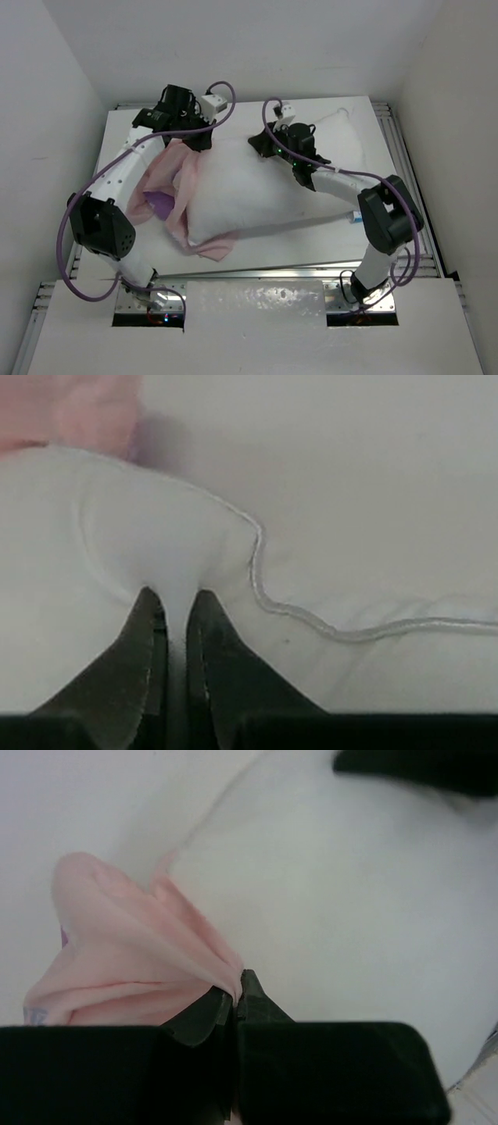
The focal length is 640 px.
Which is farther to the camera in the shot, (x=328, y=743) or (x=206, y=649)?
(x=206, y=649)

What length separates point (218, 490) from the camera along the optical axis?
0.39 m

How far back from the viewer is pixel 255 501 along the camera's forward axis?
37.9 centimetres

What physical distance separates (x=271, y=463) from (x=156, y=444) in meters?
0.09

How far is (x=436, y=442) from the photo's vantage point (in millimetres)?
355

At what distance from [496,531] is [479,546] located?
0.039 feet

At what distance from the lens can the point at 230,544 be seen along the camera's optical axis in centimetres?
35.1

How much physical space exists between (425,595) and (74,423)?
186 millimetres

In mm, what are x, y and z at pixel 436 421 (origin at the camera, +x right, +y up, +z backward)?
(103, 78, -360)

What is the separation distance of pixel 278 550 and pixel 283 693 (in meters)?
0.27

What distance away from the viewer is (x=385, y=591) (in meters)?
0.32

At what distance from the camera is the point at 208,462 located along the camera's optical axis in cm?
40.4

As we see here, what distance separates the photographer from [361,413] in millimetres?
379

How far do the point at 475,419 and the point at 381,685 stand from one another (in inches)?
6.18

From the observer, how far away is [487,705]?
27.7 centimetres

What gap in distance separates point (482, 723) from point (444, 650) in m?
0.27

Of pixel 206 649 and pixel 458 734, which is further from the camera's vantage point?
pixel 206 649

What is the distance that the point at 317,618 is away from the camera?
31.8 cm

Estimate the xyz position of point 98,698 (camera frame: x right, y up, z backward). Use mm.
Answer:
(-20, -18, -84)

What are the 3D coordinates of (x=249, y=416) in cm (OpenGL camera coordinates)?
(0.0, 9.3, -40.7)
